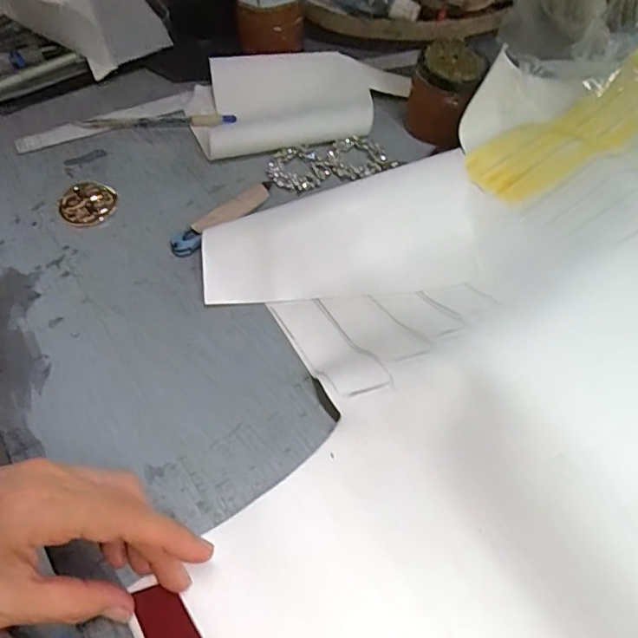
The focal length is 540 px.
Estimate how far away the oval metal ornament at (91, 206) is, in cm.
44.5
